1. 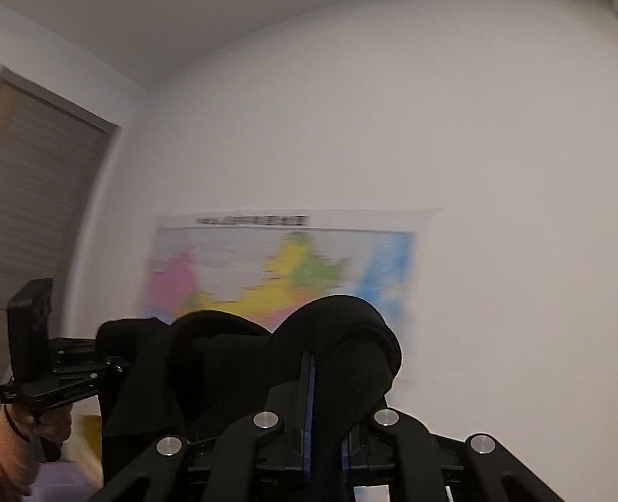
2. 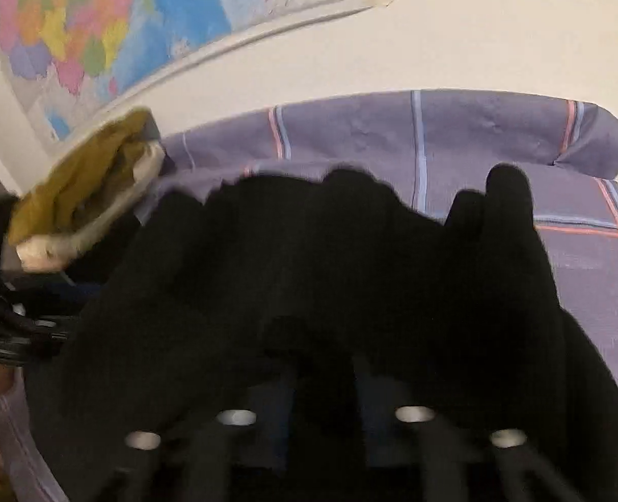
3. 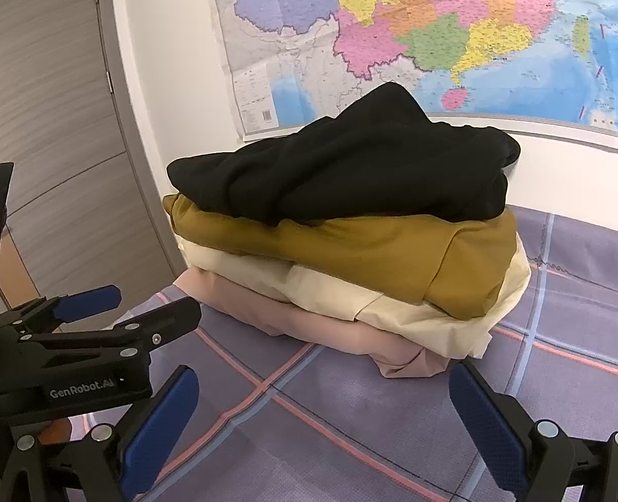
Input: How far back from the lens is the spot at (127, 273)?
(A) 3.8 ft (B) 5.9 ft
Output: A
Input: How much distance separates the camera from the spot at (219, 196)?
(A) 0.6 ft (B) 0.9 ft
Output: B
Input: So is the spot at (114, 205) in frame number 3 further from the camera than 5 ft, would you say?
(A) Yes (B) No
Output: B
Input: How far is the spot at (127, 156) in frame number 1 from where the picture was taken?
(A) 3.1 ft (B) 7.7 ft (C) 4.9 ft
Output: C
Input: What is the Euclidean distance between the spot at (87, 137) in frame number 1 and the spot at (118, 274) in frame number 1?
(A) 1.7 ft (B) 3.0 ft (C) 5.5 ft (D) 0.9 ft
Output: B
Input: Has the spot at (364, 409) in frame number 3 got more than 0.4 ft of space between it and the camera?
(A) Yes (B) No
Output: A
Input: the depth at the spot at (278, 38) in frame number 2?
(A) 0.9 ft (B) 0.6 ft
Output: A
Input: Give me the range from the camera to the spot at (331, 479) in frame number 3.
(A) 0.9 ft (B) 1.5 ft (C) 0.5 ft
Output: C
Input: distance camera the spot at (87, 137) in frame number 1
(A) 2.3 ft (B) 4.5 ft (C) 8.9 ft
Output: B
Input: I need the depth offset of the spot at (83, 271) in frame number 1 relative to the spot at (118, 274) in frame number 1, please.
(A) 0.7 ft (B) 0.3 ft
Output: A
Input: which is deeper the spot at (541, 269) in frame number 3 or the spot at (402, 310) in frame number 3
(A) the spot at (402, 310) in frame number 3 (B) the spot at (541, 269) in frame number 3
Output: B
